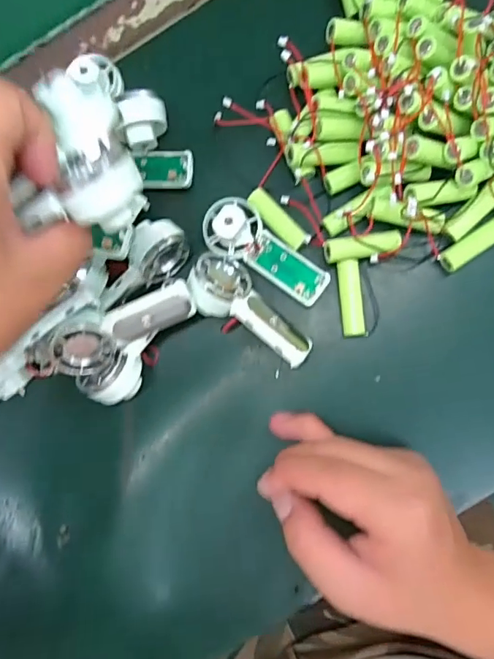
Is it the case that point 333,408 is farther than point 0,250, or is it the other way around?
point 333,408

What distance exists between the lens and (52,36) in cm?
38.9

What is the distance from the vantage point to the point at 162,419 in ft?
1.145

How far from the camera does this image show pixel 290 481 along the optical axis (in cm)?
27.4

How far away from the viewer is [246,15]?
0.368 meters

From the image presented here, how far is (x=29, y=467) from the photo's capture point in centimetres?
35.4

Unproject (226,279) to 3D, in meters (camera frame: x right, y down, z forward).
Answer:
(-0.014, -0.033, 0.326)

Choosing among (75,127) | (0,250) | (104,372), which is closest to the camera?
(0,250)

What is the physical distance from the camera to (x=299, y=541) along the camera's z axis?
0.270 metres

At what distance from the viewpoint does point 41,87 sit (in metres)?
0.232

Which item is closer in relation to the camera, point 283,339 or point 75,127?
point 75,127

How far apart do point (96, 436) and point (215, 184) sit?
0.197 meters

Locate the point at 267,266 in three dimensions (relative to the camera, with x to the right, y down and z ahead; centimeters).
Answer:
(1.4, -4.3, 33.9)

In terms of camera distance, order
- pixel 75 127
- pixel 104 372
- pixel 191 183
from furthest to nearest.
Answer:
pixel 191 183
pixel 104 372
pixel 75 127

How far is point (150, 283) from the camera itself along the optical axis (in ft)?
1.120

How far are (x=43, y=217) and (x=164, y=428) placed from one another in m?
0.173

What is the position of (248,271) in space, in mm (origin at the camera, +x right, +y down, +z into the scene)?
(1, -40, 340)

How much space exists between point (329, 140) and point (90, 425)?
254 millimetres

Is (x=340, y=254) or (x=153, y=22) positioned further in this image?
(x=153, y=22)

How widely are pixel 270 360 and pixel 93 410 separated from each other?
130mm

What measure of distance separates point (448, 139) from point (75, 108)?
0.710 ft

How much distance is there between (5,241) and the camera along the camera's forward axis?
0.204 metres

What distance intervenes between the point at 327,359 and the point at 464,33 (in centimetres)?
21.7
